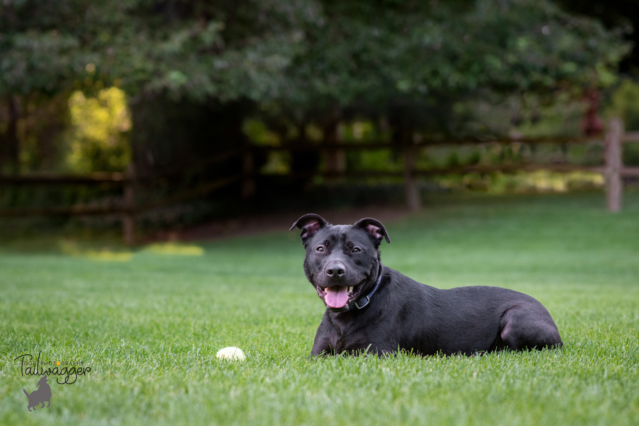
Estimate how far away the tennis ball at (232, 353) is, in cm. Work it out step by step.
Endpoints: (216, 355), (245, 356)
Physical span ≈ 20.0 cm
Span in the image = √((245 - 216)² + (356 - 355)²) = 29 px
Focal length ≈ 600 px
Depth = focal length · physical span / span in the image = 600 · 20.0 / 29 = 413.8 cm
